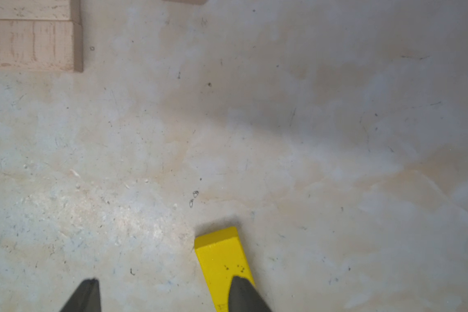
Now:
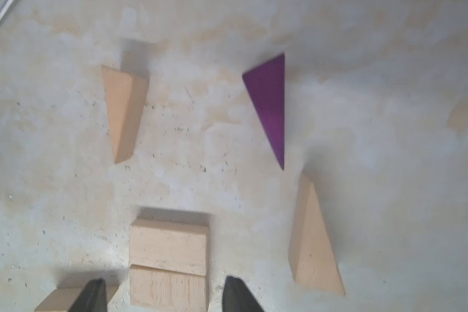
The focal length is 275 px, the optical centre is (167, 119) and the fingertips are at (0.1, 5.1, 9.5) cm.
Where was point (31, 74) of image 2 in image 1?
out of view
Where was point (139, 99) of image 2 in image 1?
out of view
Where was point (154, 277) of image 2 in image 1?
[14, 28]
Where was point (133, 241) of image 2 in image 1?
out of view
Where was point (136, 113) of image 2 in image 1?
out of view
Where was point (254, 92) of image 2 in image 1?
out of view
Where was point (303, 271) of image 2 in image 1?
out of view
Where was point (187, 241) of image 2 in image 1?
out of view
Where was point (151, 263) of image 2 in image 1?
[7, 14]
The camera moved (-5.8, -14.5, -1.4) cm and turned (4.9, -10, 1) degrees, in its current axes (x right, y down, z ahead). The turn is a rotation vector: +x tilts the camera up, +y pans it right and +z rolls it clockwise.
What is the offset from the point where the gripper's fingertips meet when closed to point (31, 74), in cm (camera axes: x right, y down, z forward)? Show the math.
In image 1: out of view, so can't triangulate
Estimated depth ≈ 24.2 cm
Right of the camera ≈ -12.0 cm
Down from the camera ≈ -3.7 cm
From the fingertips = (right, down, depth) - fingertips = (-12.0, -3.7, 24.2) - (0.1, 5.1, 9.5) = (-12.1, -8.8, 14.7) cm
Would the fingertips close on that exact spot? no
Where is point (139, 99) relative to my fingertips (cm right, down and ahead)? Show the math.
In image 1: out of view, so can't triangulate
Estimated depth ≈ 20.1 cm
Right of the camera = (x - centre x) * depth / focal length = (139 - 167) * 20.1 / 275 = -2.0 cm
Down from the camera = (y - centre y) * depth / focal length = (99 - 119) * 20.1 / 275 = -1.5 cm
From the fingertips = (right, down, depth) - fingertips = (-2.0, -1.5, 20.1) - (0.1, 5.1, 9.5) = (-2.1, -6.6, 10.6) cm
Would the fingertips close on that exact spot? no
